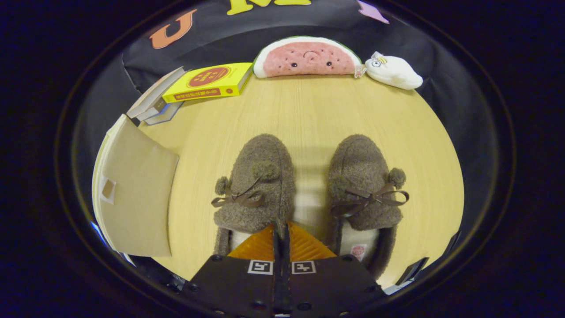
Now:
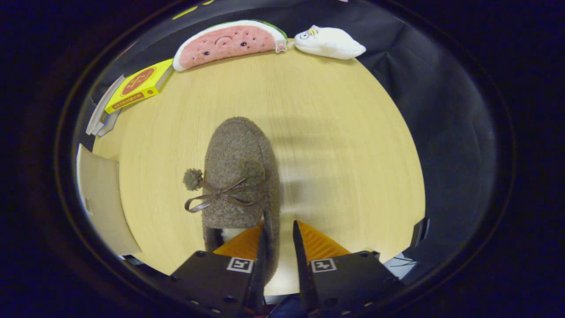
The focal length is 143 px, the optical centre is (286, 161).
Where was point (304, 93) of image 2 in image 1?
[388, 120]
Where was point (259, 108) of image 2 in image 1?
[358, 129]
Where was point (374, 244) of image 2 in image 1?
[428, 250]
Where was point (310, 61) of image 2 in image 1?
[382, 89]
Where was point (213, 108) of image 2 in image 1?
[313, 121]
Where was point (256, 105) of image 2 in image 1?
[355, 125]
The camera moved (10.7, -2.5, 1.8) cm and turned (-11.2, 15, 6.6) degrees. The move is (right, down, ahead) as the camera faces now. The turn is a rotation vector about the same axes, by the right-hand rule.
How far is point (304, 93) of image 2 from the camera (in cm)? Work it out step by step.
In image 1: (388, 120)
Lens distortion: too large to triangulate
Estimated depth: about 24.5 cm
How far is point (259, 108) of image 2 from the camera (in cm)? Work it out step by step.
In image 1: (358, 129)
Lens distortion: too large to triangulate
Estimated depth: about 22.6 cm
